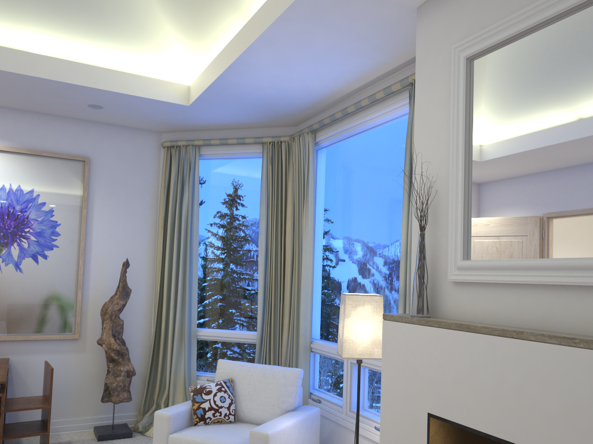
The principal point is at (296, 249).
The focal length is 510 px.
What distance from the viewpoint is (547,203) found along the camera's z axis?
5.42 ft

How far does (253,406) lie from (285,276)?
1107 millimetres

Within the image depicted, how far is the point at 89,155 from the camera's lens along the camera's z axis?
13.7 ft

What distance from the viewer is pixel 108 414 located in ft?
13.7

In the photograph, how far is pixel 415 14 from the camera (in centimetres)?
235

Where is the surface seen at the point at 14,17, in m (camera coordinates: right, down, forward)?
(-1.74, -1.44, 3.17)

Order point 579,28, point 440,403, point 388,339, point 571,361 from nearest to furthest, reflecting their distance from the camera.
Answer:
point 571,361, point 579,28, point 440,403, point 388,339

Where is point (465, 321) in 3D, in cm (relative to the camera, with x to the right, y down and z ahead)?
(64, 27, 194)

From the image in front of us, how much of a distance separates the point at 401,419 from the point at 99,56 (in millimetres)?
3051

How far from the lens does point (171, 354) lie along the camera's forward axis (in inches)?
166

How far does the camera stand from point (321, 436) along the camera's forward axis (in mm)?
3537

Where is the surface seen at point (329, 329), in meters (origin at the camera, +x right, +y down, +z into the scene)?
(0.24, 0.57, 3.66)

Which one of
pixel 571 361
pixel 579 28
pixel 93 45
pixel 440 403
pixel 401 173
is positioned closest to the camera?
pixel 571 361

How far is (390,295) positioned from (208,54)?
2018 millimetres

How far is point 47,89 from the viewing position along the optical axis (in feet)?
11.5

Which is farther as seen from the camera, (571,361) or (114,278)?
(114,278)

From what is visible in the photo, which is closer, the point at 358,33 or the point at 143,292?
the point at 358,33

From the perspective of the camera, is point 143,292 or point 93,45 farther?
point 143,292

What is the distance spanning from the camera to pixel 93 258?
164 inches

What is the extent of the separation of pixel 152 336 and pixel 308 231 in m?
1.69

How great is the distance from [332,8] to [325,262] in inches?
73.9

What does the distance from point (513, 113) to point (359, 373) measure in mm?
1448

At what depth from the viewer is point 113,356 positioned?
13.0 feet
